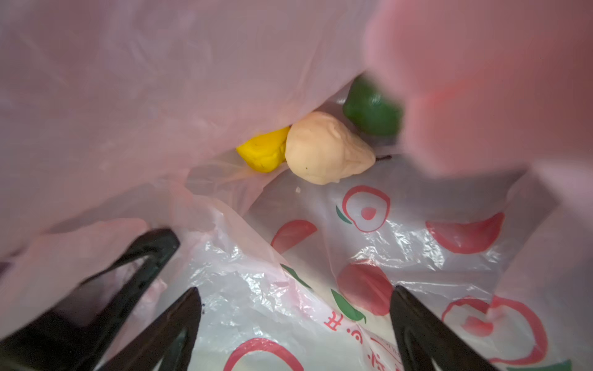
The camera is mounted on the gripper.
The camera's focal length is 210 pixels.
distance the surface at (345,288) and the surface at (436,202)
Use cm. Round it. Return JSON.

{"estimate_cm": 12}

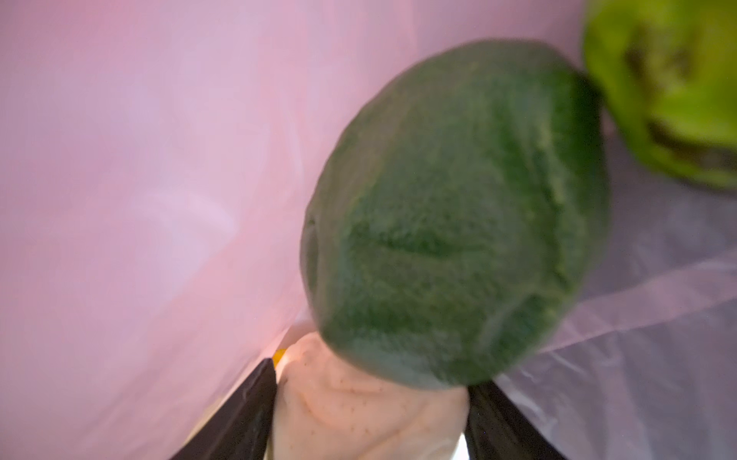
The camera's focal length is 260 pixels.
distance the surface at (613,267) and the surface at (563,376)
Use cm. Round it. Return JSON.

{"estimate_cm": 4}

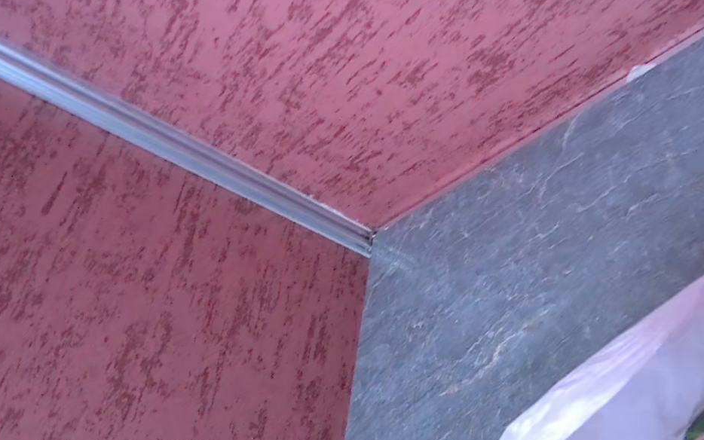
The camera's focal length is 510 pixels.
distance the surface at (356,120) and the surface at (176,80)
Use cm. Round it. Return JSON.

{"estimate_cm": 24}

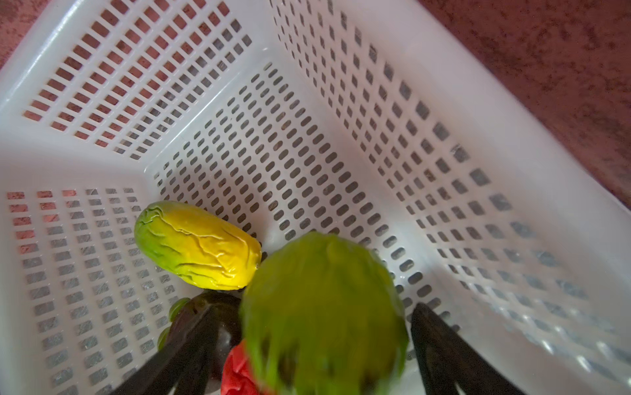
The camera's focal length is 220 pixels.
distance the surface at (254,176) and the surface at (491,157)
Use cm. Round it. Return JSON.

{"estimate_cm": 17}

